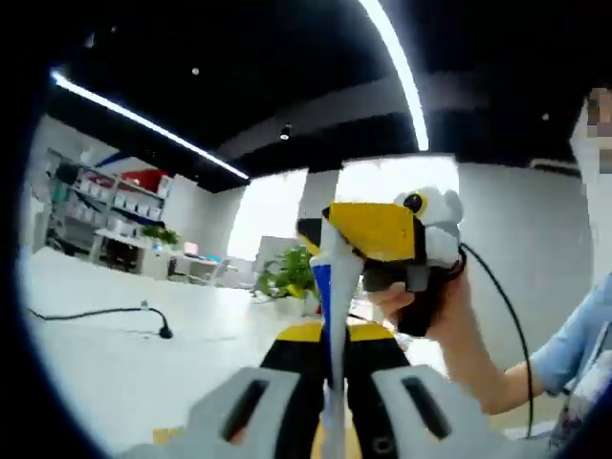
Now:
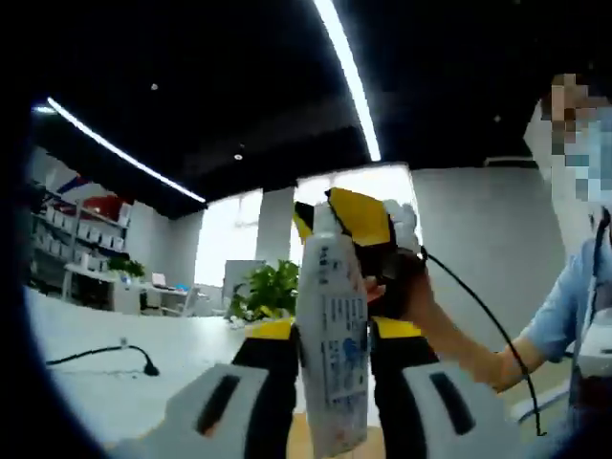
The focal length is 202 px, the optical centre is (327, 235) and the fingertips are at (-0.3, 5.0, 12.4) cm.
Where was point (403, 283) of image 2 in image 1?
[435, 290]
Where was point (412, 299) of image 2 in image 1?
[446, 304]
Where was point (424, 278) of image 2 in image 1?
[461, 282]
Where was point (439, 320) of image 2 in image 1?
[468, 329]
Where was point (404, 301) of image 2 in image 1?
[438, 304]
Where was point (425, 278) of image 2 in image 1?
[462, 283]
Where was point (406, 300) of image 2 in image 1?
[440, 303]
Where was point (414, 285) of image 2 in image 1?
[449, 290]
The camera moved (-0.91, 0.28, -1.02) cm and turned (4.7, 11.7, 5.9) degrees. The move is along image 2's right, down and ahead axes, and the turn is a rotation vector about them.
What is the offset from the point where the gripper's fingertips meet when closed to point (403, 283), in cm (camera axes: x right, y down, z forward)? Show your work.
Match in image 1: (435, 290)
Lens distortion: too large to triangulate
Estimated depth ≈ 19.4 cm
Right of the camera ≈ 7.7 cm
Down from the camera ≈ 5.0 cm
Offset = (right, down, depth) − fingertips = (7.7, 5.0, 19.4) − (-0.3, 5.0, 12.4) = (8.0, 0.0, 7.0) cm
If I closed now, would that point be between the fingertips? no
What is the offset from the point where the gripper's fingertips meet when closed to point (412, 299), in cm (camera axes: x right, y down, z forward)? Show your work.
Match in image 1: (446, 304)
Lens distortion: too large to triangulate
Estimated depth ≈ 19.1 cm
Right of the camera ≈ 8.9 cm
Down from the camera ≈ 6.8 cm
Offset = (right, down, depth) − fingertips = (8.9, 6.8, 19.1) − (-0.3, 5.0, 12.4) = (9.2, 1.8, 6.7) cm
If I closed now, would that point be between the fingertips? no
